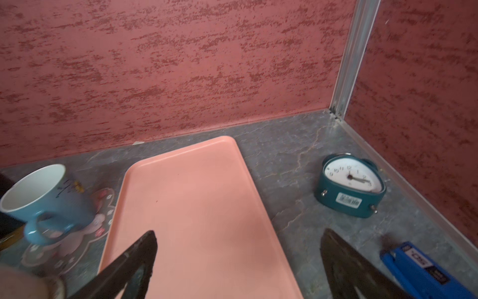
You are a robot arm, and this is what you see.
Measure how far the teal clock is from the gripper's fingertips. roughly 224 millimeters
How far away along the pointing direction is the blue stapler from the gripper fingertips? roughly 41 millimeters
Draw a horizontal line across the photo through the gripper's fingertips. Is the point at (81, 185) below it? no
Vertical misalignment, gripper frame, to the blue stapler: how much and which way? down: 119 millimeters
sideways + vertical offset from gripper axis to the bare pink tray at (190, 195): left: 89 millimeters, down: 149 millimeters
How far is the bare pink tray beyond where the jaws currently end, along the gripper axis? roughly 198 millimeters
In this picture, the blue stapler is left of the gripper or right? right
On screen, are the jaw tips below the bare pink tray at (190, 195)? yes
